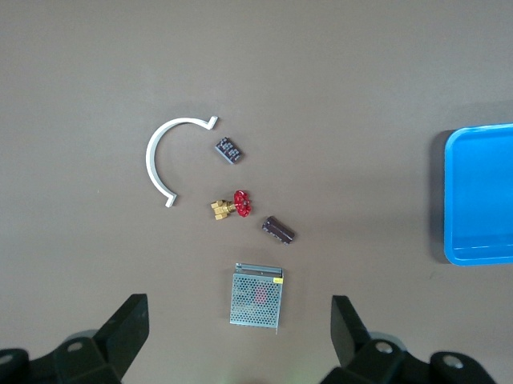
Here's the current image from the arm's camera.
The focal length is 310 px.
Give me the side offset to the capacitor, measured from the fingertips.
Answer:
Right 4.8 cm
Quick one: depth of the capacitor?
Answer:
61.0 cm
